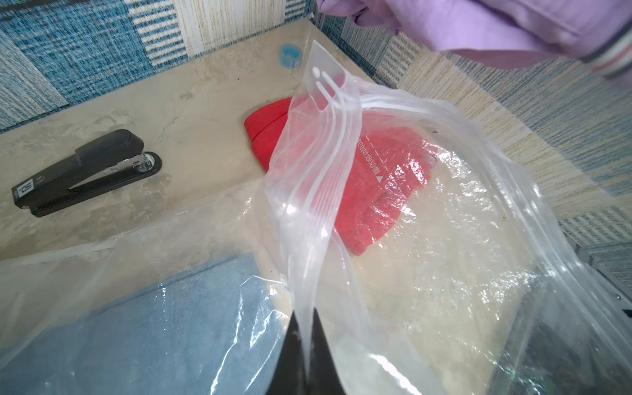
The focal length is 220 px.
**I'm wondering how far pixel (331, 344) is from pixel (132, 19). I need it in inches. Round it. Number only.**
21

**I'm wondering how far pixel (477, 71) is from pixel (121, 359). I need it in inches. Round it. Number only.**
26

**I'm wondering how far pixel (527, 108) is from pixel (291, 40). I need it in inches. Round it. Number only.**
19

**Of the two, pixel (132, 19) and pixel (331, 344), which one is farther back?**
pixel (132, 19)

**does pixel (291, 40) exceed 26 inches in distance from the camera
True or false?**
false

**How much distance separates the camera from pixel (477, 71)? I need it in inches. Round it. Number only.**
17

